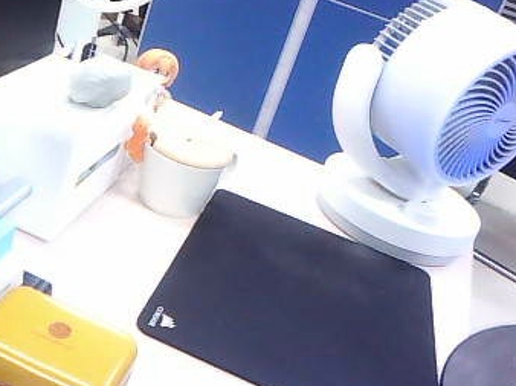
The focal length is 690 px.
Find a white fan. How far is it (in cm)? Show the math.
Location: (452, 87)
Endpoints: (360, 240), (488, 11)
Size in the image = √((488 − 360)² + (240 − 11)²) = 262 px
Physical size ≈ 30.4 cm
Distance = focal length × physical size ÷ size in the image = 690 × 30.4 ÷ 262 = 80.1 cm
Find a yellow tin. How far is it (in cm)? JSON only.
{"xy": [41, 374], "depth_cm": 35.3}
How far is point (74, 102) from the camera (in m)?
0.697
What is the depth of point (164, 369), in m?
0.566
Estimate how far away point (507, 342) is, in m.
0.246
